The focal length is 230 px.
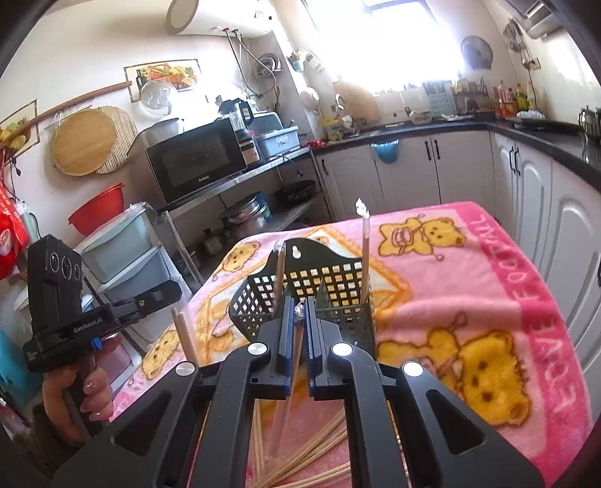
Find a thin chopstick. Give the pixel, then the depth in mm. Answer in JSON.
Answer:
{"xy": [184, 336], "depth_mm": 178}

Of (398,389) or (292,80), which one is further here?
(292,80)

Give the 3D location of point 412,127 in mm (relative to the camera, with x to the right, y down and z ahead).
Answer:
(783, -817, 1280)

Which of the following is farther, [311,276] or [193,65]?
[193,65]

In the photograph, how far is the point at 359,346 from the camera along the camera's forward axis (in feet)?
0.84

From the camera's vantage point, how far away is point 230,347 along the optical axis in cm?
37.4

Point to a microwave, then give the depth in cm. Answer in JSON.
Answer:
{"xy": [195, 158], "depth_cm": 83.0}

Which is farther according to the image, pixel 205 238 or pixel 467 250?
pixel 205 238

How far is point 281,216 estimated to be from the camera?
1.44m

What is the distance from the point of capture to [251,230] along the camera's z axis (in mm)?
1154

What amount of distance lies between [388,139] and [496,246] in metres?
1.17

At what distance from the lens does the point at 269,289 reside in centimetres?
33.5

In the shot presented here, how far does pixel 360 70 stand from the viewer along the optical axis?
155.6 cm

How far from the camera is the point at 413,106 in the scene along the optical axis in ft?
4.78

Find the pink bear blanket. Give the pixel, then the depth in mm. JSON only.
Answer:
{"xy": [470, 270], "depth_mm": 324}

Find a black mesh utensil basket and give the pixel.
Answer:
(318,277)

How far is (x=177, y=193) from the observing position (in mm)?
815

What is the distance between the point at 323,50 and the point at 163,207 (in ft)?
6.41

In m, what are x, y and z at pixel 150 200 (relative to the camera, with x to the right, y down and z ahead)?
(-0.676, -0.212, 0.880)

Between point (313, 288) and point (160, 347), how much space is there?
1.315 feet

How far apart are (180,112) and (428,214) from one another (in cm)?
144.3
